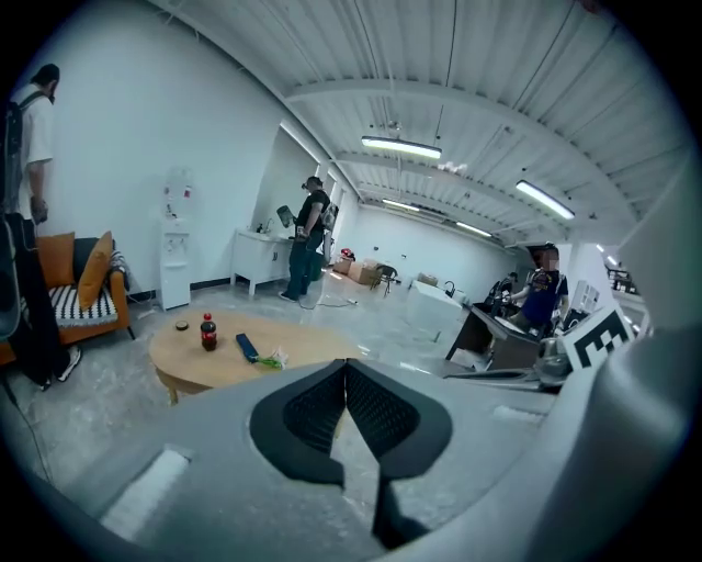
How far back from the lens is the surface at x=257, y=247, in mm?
Roughly 1880 mm from the viewpoint.

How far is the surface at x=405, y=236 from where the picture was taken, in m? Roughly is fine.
Roughly 4.69 m from the viewpoint.

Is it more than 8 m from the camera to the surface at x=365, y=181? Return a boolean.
false

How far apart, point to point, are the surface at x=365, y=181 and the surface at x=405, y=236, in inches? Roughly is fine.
~80 in

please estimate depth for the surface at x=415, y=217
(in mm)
Roughly 4496 mm.

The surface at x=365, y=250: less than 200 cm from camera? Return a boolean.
false

